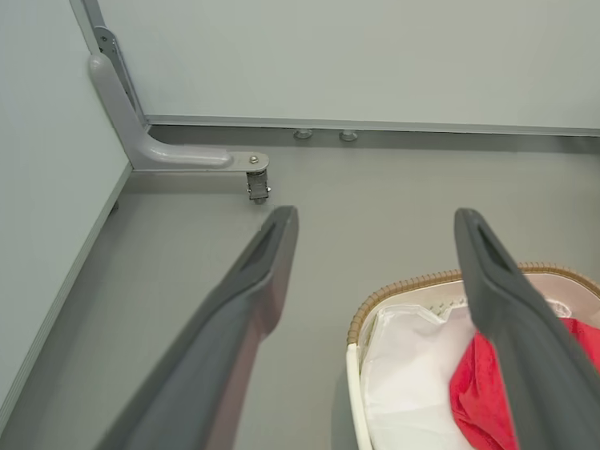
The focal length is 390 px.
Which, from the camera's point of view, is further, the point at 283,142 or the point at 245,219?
the point at 283,142

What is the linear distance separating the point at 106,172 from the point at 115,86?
119 mm

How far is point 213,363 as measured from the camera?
70 mm

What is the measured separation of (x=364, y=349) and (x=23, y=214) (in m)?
0.369

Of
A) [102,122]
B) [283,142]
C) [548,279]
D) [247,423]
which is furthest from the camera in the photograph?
[283,142]

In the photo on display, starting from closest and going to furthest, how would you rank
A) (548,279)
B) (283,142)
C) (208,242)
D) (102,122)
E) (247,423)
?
(548,279) < (247,423) < (102,122) < (208,242) < (283,142)

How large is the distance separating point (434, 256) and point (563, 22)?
1.429ft

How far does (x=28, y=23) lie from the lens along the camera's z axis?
0.420m

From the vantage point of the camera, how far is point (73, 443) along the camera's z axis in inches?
18.69

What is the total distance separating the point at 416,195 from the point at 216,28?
0.429 m

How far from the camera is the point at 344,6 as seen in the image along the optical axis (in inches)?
22.22

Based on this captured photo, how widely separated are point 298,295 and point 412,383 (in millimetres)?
204

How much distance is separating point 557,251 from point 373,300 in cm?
40.4

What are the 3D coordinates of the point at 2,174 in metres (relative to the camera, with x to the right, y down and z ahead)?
(-0.277, -0.048, 0.403)

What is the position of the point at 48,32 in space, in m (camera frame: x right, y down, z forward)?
(-0.273, -0.210, 0.451)

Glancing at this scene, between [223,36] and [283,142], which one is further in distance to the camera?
[283,142]

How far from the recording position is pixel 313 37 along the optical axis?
60.5 centimetres

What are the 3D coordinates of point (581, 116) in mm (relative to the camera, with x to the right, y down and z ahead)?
(547, -210, 671)

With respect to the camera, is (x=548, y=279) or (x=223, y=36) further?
(x=223, y=36)

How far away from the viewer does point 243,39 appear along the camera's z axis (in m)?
0.617

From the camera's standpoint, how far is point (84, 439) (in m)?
0.476

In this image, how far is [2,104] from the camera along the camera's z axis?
0.398m

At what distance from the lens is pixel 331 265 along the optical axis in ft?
1.977
